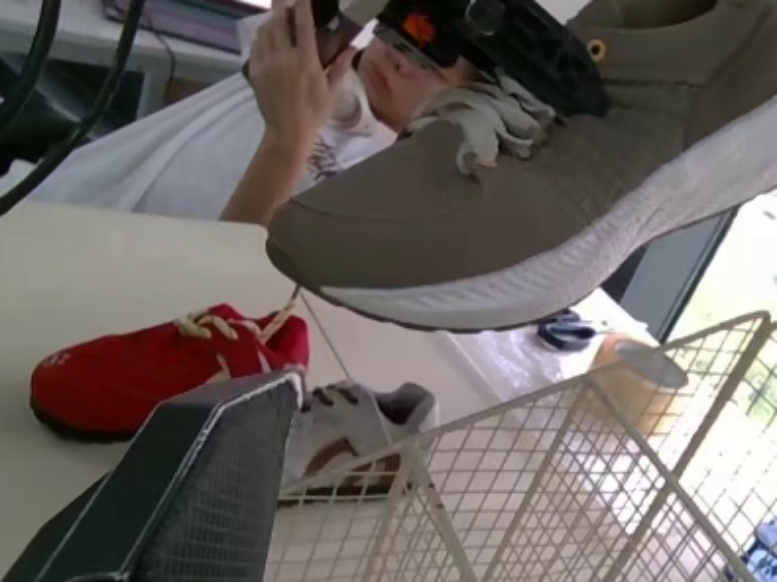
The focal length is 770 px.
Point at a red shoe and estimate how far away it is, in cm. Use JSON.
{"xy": [97, 388], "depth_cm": 42.1}
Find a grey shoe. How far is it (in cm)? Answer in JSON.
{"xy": [547, 225], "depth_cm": 27.3}
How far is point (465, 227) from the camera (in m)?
0.272
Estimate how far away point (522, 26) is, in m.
0.270
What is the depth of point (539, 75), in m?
0.274
